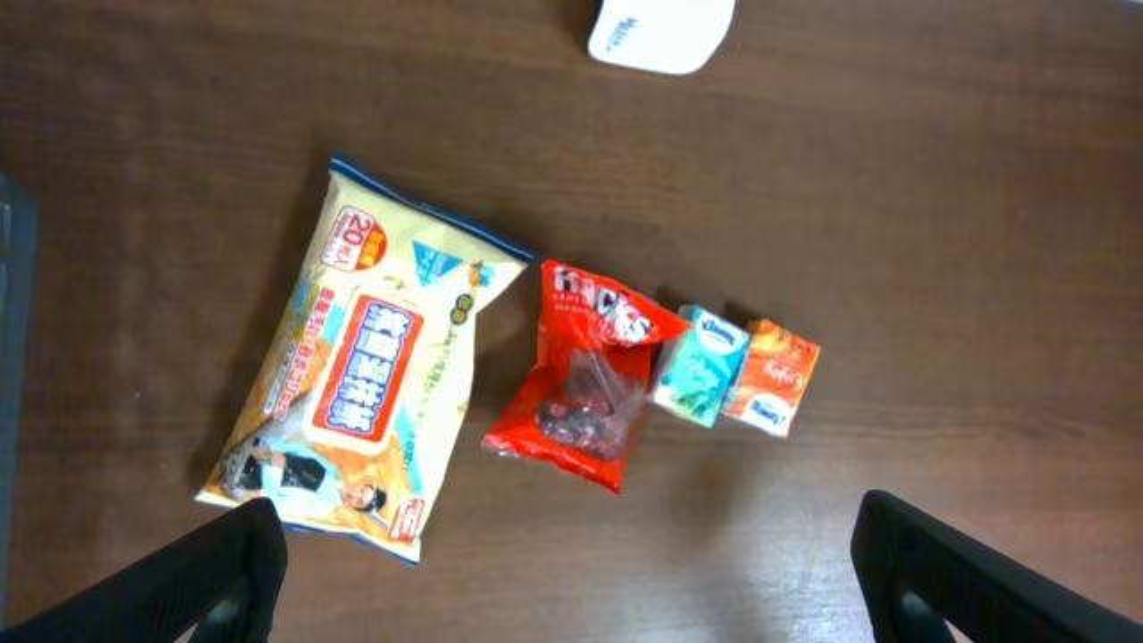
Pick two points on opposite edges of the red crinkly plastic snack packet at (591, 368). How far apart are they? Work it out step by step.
Actual size ≈ 12.4 cm
Opposite edges: (558, 467), (620, 284)
Size in the image = √((620 − 558)² + (467 − 284)²) = 193 px
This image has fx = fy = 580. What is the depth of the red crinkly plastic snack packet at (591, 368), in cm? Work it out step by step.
Depth = focal length × actual size ÷ size in the image = 580 × 12.4 ÷ 193 = 37.3 cm
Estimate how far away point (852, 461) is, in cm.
47.3
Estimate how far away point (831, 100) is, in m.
0.480
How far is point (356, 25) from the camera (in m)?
0.386
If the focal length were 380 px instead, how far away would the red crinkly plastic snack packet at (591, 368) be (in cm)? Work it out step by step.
Depth = focal length × actual size ÷ size in the image = 380 × 12.4 ÷ 193 = 24.4 cm
